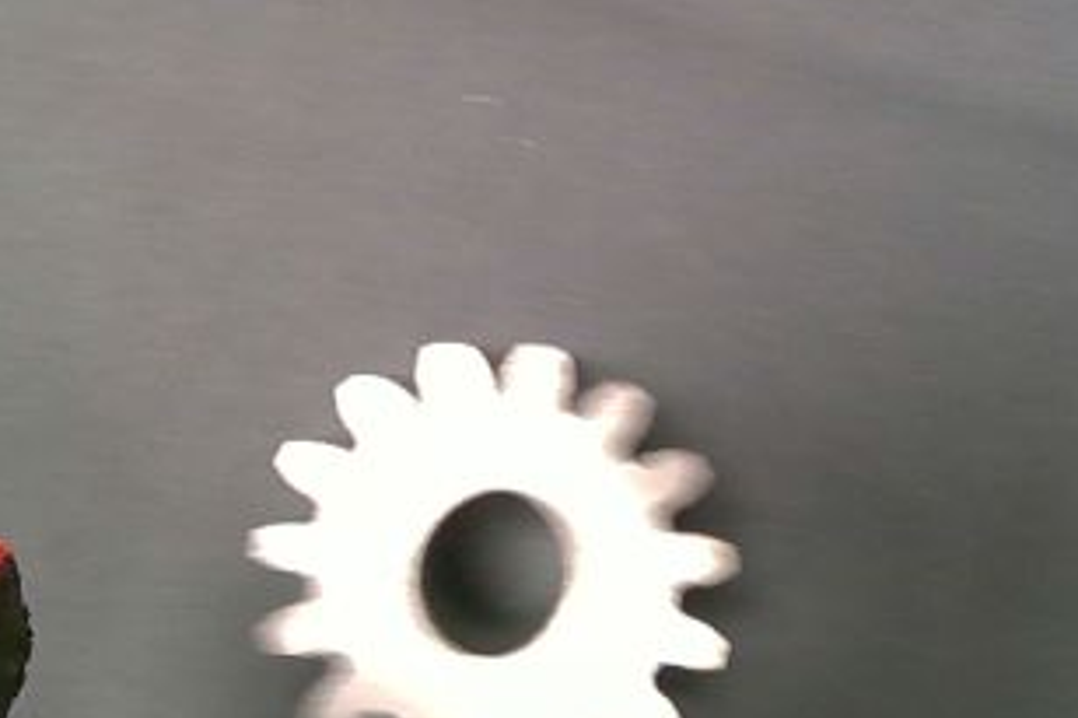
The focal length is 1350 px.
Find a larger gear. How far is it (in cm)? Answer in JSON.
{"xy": [481, 432], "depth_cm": 13.1}
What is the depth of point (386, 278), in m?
0.154
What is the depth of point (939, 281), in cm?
15.4
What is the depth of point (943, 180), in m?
0.155
